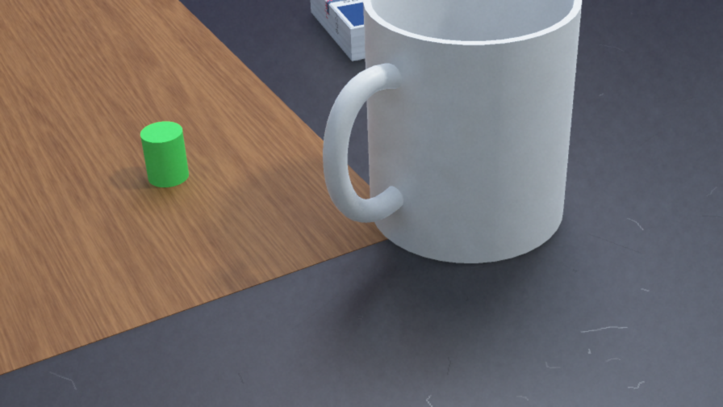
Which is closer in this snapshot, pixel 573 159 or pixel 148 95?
pixel 573 159

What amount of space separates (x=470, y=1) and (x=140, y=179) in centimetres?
18.2

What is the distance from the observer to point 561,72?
42.3cm

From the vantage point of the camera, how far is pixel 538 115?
0.425 meters

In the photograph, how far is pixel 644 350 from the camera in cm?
40.8

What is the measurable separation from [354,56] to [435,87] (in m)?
0.213

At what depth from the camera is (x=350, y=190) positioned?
428 millimetres

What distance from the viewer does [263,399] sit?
39.4 cm

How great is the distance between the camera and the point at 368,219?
443mm

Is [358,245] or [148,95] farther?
[148,95]

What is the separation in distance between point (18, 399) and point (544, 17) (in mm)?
269

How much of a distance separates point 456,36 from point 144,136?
155 mm

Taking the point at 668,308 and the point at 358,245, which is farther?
the point at 358,245

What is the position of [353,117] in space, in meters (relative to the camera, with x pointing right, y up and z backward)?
(-0.003, 0.033, -0.411)

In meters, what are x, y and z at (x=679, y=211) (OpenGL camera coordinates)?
(0.146, -0.004, -0.485)

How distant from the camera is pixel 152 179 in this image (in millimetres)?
515

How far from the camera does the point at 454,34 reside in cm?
49.0

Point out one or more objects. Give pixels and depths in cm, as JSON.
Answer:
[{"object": "cap", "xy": [165, 154], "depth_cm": 50.4}, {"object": "mug", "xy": [461, 124], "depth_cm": 41.9}]
